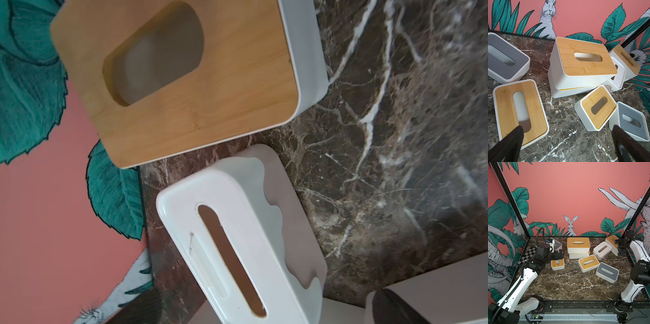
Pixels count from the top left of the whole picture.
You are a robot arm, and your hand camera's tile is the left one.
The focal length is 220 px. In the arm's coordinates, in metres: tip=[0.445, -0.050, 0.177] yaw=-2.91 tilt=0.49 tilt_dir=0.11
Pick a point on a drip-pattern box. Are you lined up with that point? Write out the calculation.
Drip-pattern box: pixel (242, 245)
Spot straight below the gripper: (337, 172)
Offset right in the image ≈ -0.062 m
Offset up in the image ≈ -0.049 m
Image right, in the arm's axes = (cos(yaw), sin(yaw)) = (cos(-2.91), sin(-2.91)) = (-0.973, -0.230)
Image up, in the arm's axes = (-sin(yaw), cos(yaw)) = (0.230, -0.973)
Move = offset right × image right + offset up × image up = -0.062 × (-0.973, -0.230) + (-0.049) × (0.230, -0.973) = (0.049, 0.062) m
New position = tip + move = (0.445, -0.050) + (0.049, 0.062) = (0.494, 0.012) m
Distance to move = √(0.049² + 0.062²) = 0.079 m
Lined up (within 0.02 m)? 0.079 ≥ 0.02, so no
